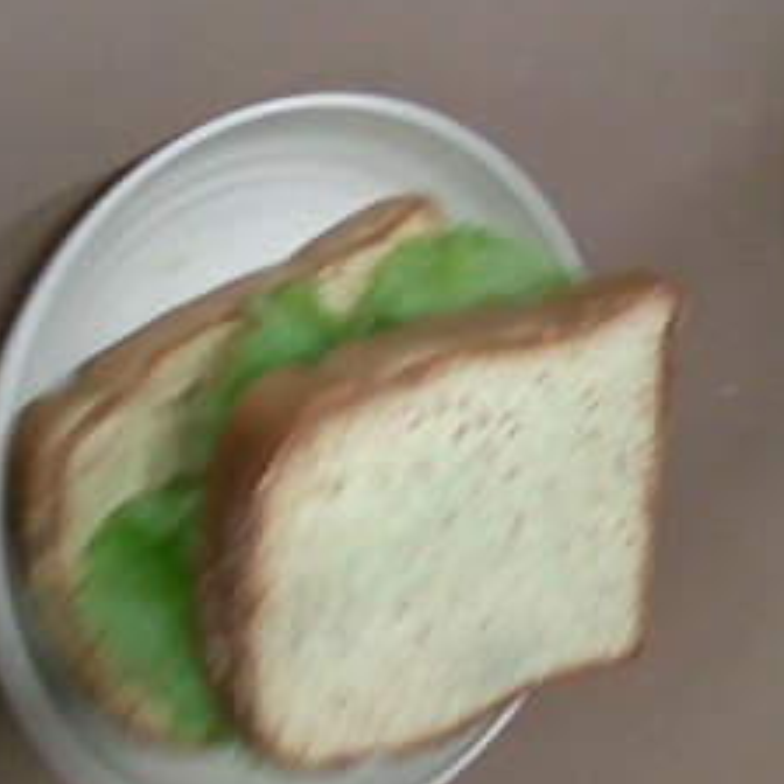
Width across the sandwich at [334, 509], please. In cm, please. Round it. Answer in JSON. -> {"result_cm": 17}
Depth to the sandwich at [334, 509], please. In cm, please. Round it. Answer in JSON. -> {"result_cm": 31}
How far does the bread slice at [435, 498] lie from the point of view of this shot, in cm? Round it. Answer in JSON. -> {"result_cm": 33}
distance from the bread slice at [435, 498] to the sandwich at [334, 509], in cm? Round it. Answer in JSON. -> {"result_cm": 3}
